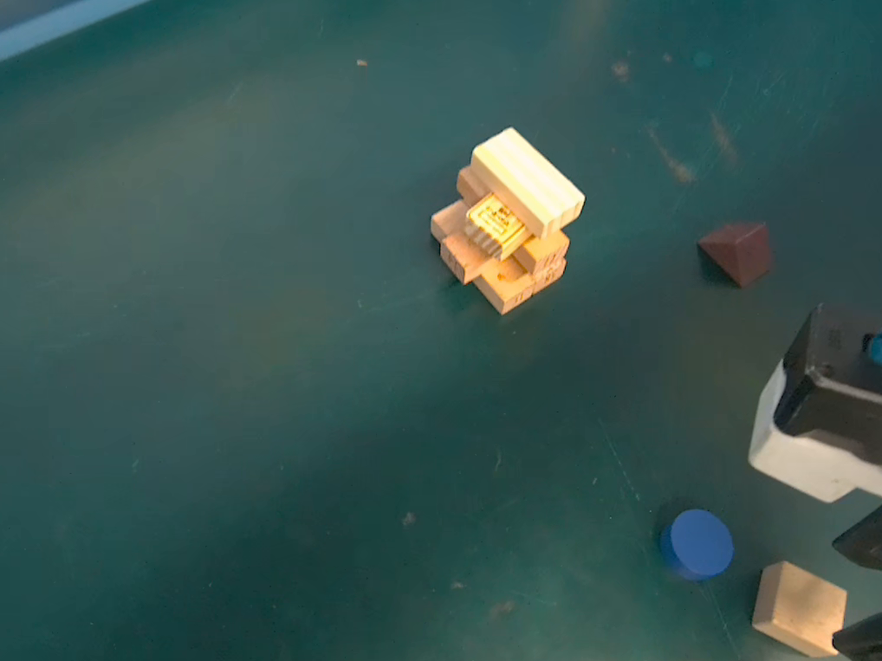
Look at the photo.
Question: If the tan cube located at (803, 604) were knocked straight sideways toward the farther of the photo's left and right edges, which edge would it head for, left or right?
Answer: left

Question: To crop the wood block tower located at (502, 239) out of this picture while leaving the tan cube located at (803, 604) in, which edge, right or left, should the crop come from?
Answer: left

